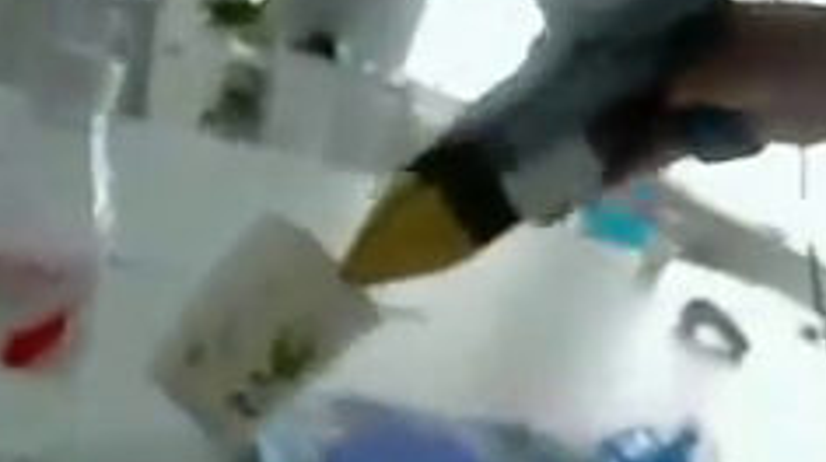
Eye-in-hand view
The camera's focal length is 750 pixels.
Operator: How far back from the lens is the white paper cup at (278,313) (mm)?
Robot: around 277 millimetres
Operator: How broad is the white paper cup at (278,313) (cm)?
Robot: around 5.4 centimetres
